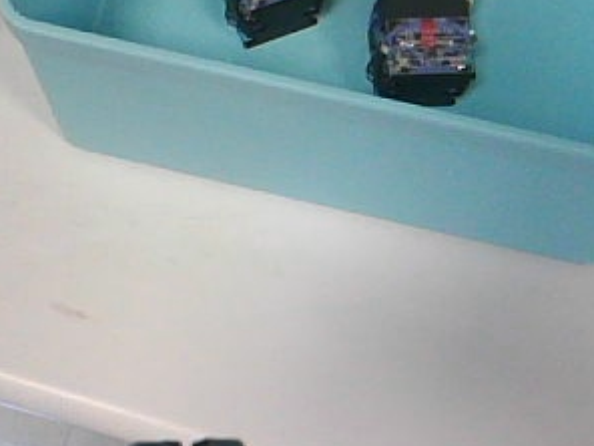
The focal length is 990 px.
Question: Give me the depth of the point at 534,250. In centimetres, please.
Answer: Roughly 40.4 centimetres

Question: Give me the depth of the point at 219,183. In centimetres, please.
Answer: Roughly 40.5 centimetres

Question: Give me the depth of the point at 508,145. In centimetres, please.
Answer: Roughly 31.1 centimetres

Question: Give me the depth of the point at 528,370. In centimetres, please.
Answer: Roughly 39.5 centimetres

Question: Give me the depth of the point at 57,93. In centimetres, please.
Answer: Roughly 34.5 centimetres

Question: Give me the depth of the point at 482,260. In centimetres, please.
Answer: Roughly 40.9 centimetres

